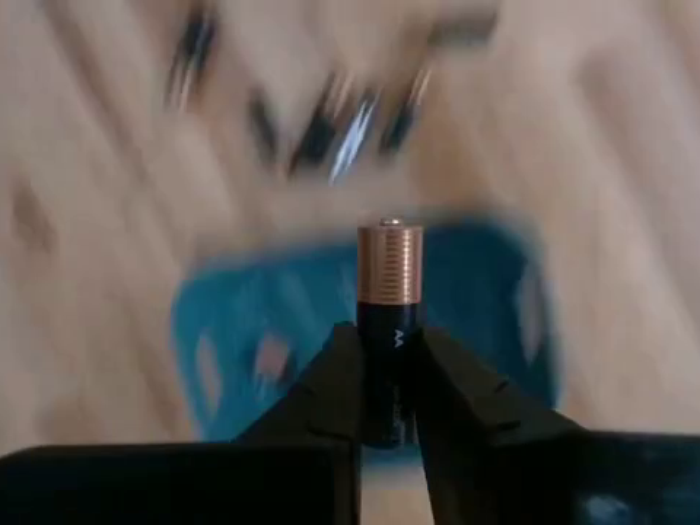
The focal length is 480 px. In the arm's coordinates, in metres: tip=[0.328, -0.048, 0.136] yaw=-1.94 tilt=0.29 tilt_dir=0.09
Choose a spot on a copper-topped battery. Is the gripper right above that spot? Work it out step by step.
Copper-topped battery: pixel (388, 282)
Spot straight below the gripper: (388, 344)
Offset right in the image ≈ 0.000 m
Offset up in the image ≈ 0.016 m
Image right, in the arm's axes = (cos(yaw), sin(yaw)) = (cos(-1.94), sin(-1.94)) = (-0.361, -0.933)
Image up, in the arm's axes = (-sin(yaw), cos(yaw)) = (0.933, -0.361)
Move = offset right · image right + offset up · image up = 0.000 · (-0.361, -0.933) + 0.016 · (0.933, -0.361) = (0.015, -0.006) m
Target = tip + move = (0.328, -0.048) + (0.015, -0.006) = (0.343, -0.054) m
Distance to move = √(0.015² + (-0.006)²) = 0.016 m
Lined up (within 0.02 m)? 0.016 < 0.02, so yes
